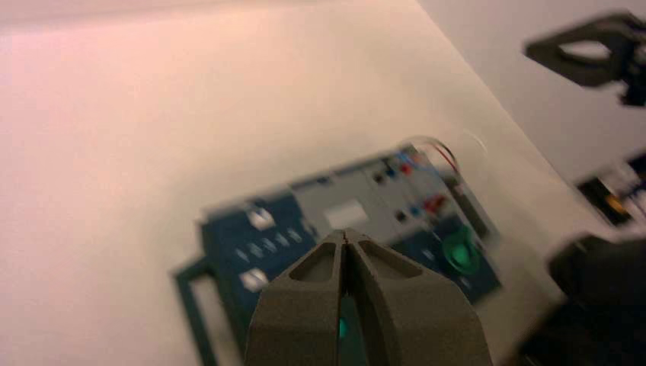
How much farther away does the box located at (343, 214) sit than pixel (386, 308), in millimetres? Just the number.
Answer:
308
